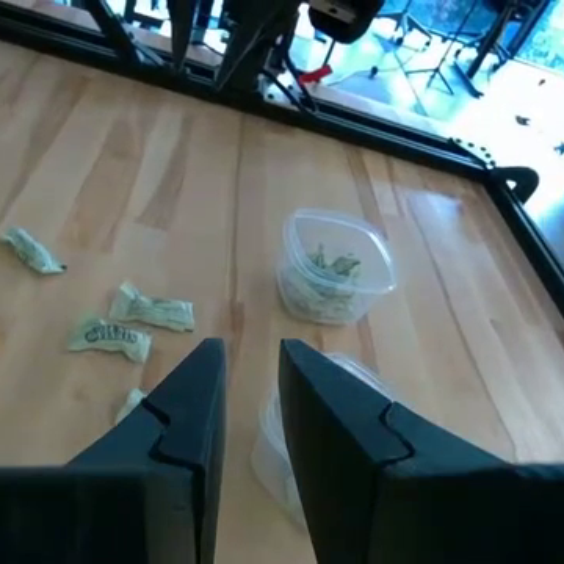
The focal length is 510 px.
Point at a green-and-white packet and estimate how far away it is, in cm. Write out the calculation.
Location: (104, 336)
Opposite edges: (72, 332), (149, 346)
Span in the image = sqrt((149 - 72)**2 + (346 - 332)**2) = 78 px
Physical span ~ 5.1 cm
Distance from the camera = focal length * physical span / span in the image = 510 * 5.1 / 78 = 33.3 cm
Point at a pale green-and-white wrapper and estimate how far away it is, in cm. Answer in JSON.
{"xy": [35, 256], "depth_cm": 36.8}
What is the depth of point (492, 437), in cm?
37.0
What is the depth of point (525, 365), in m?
0.44
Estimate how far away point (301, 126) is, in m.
0.67
